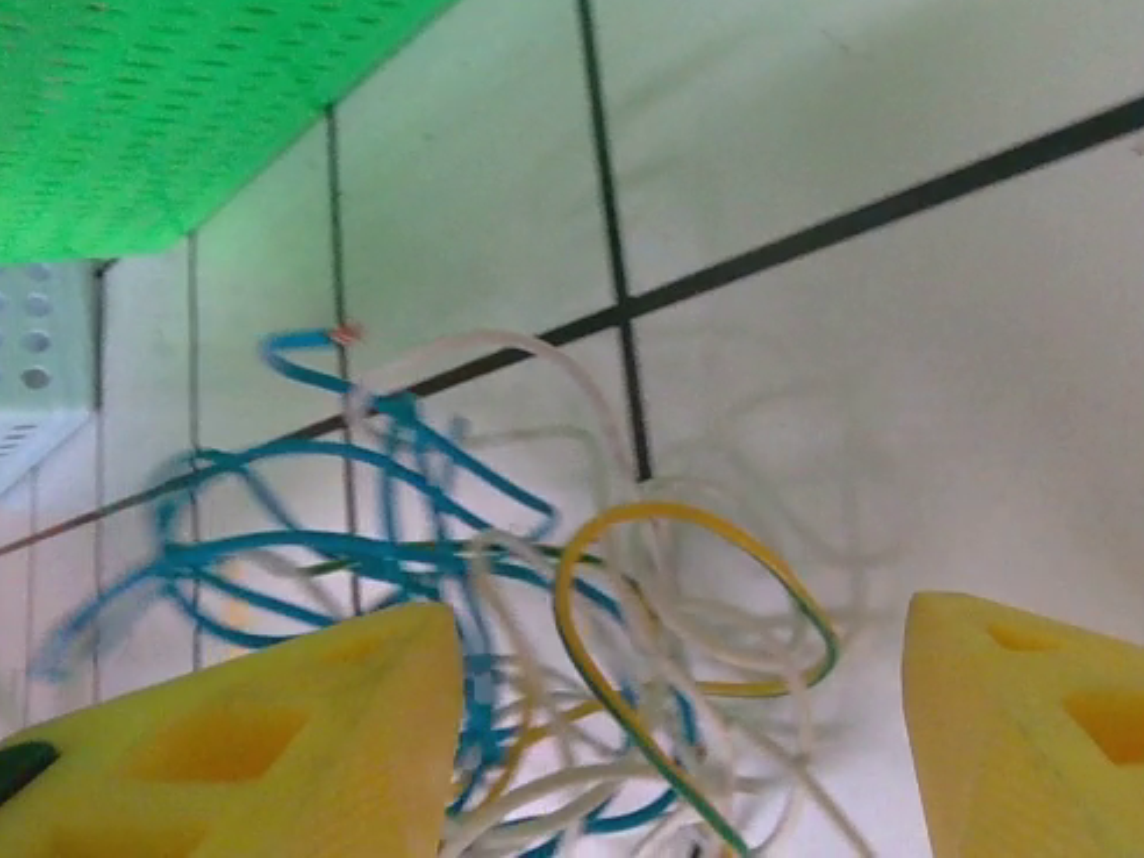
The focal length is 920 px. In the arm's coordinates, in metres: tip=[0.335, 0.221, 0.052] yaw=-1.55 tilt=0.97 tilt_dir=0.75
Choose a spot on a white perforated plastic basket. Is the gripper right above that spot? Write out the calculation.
White perforated plastic basket: pixel (3, 335)
Going straight down, the gripper lands at: (886, 610)
Gap right in the picture ≈ -0.347 m
Gap up in the picture ≈ 0.080 m
Picture right, in the arm's axes = (cos(yaw), sin(yaw)) = (cos(-1.55), sin(-1.55)) = (0.021, -1.000)
Picture up, in the arm's axes = (-sin(yaw), cos(yaw)) = (1.000, 0.021)
Move = gap right × picture right + gap up × picture up = -0.347 × (0.021, -1.000) + 0.080 × (1.000, 0.021) = (0.073, 0.349) m
Goal = tip + move = (0.335, 0.221) + (0.073, 0.349) = (0.408, 0.570) m
Distance to move = √(0.073² + 0.349²) = 0.357 m
Lined up (within 0.02 m)? 0.357 ≥ 0.02, so no
